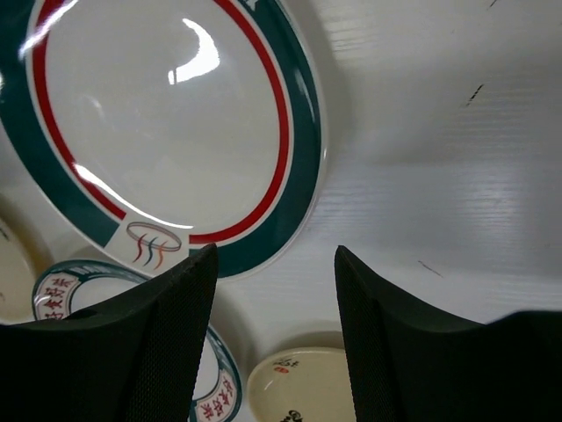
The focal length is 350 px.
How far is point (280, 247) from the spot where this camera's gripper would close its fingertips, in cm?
4.8

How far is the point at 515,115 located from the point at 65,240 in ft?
1.039

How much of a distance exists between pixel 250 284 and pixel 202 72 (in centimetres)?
14.1

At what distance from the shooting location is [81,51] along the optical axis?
189mm

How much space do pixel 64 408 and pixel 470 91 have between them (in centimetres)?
17.3

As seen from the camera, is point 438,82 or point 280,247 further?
point 280,247

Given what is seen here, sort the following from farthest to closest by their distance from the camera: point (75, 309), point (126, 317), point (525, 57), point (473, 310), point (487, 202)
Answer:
1. point (75, 309)
2. point (473, 310)
3. point (487, 202)
4. point (525, 57)
5. point (126, 317)

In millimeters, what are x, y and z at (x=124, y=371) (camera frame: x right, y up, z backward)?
(-32, -32, -67)

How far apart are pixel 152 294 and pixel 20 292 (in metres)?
0.322

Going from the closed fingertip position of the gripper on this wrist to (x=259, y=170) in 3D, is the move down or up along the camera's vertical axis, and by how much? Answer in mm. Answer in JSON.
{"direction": "up", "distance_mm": 40}

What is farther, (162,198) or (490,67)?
(162,198)

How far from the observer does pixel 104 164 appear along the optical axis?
0.223 m

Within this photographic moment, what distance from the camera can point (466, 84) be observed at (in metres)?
0.151

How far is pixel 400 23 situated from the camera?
147 mm

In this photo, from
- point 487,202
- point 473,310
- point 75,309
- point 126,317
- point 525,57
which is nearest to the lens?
point 126,317

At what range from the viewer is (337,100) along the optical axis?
0.169 m

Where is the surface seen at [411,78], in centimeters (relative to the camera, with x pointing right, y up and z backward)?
(5.6, 5.9, -15.5)

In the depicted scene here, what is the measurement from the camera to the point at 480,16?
138mm

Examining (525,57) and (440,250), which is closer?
(525,57)

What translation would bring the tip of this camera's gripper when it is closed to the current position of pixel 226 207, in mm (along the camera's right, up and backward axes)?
(-32, 19, -61)

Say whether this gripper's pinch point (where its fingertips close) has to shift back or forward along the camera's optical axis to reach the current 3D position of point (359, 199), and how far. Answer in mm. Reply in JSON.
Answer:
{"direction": "forward", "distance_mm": 40}

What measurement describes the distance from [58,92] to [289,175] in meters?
0.150

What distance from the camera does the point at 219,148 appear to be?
19.4 centimetres

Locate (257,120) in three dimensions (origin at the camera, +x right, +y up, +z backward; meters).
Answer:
(-0.016, 0.046, -0.178)

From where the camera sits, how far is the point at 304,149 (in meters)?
0.173

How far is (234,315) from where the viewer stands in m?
0.261

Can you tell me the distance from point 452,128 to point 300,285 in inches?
5.18
